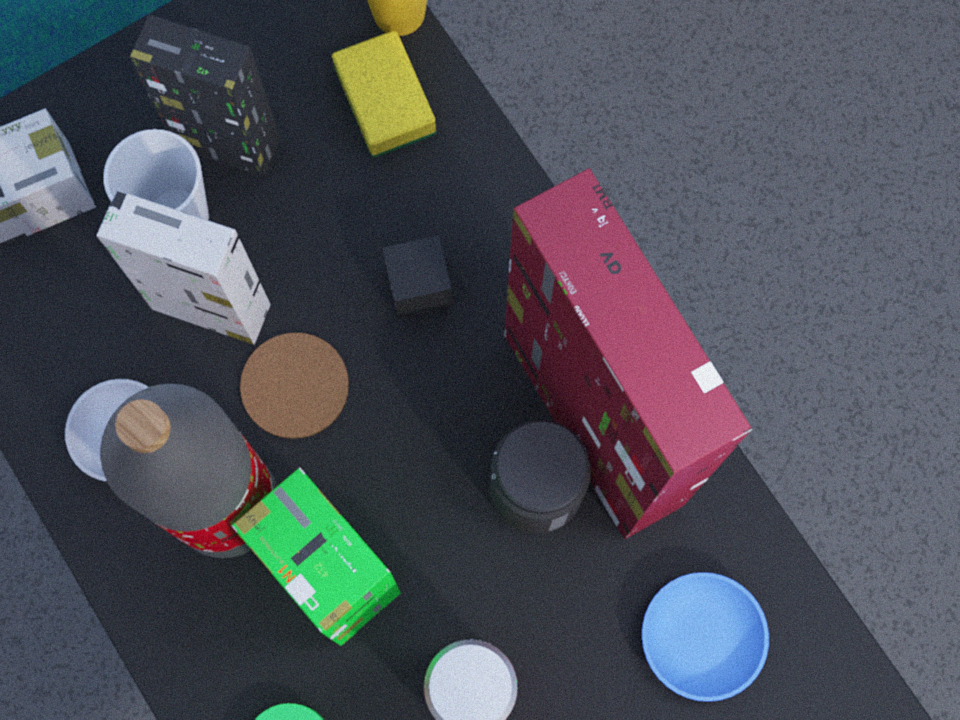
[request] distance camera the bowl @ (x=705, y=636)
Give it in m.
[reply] 1.15
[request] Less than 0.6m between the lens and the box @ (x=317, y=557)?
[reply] no
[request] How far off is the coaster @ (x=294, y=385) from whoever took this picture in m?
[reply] 1.20
